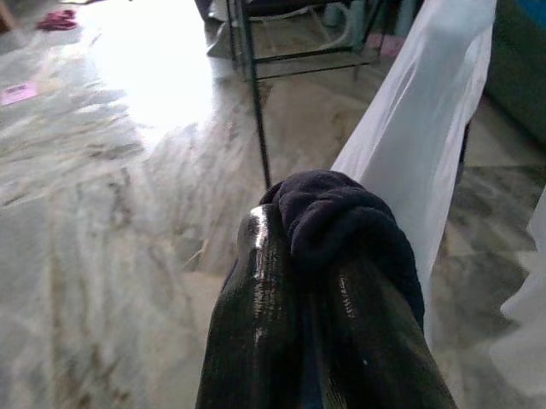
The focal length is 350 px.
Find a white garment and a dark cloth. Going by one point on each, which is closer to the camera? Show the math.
White garment: at (516, 366), depth: about 66.0 cm
Dark cloth: at (327, 209), depth: about 6.8 cm
Comparison: 6.8 < 66.0
Answer: dark cloth
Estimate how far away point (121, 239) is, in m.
0.880
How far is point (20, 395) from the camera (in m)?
0.671
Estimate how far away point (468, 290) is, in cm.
77.9
